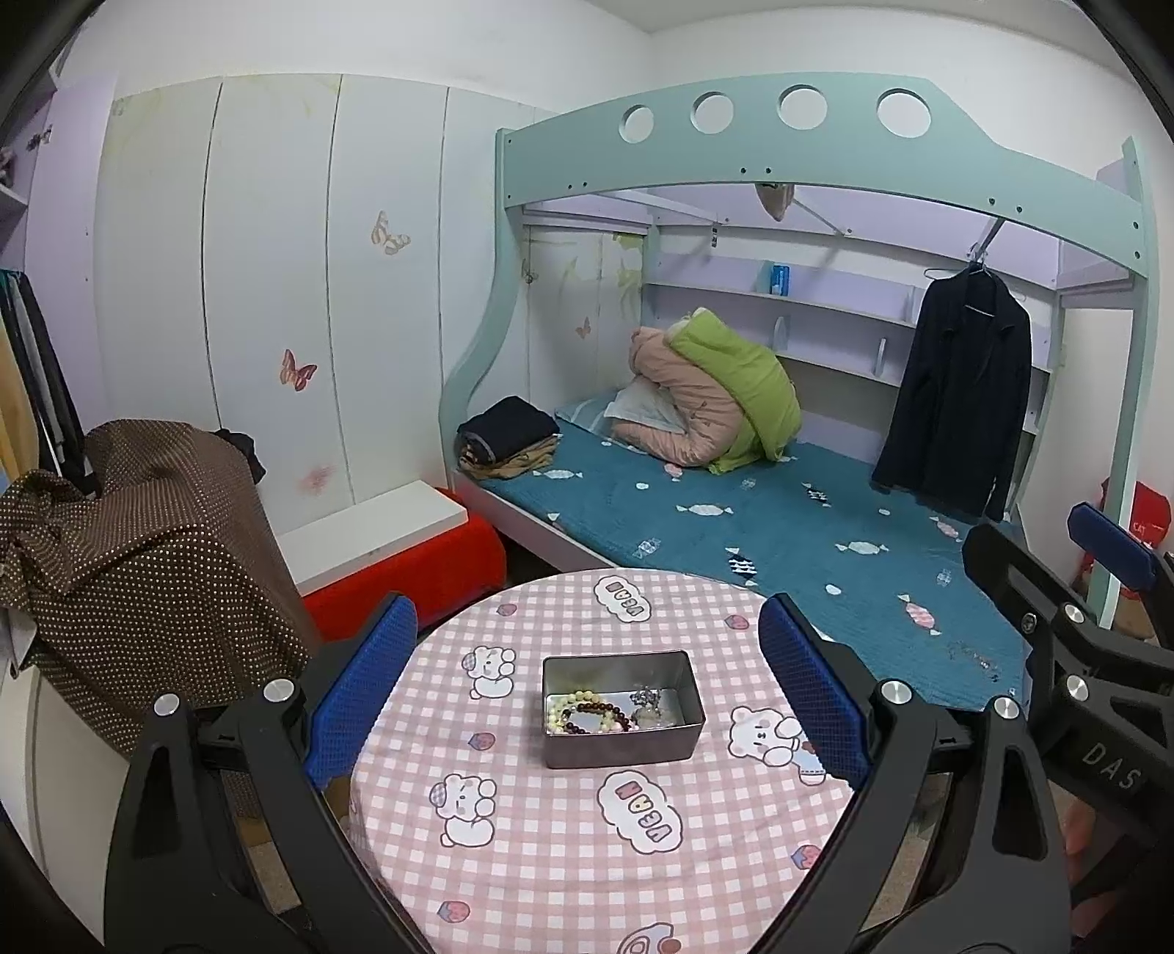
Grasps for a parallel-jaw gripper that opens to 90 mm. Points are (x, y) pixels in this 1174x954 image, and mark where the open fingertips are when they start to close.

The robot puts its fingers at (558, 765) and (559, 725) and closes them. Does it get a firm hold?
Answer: No

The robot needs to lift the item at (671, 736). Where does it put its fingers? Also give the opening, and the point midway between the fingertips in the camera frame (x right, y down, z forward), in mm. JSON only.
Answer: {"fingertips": [[619, 771], [621, 727]], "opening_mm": 47, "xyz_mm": [28, 242, 340]}

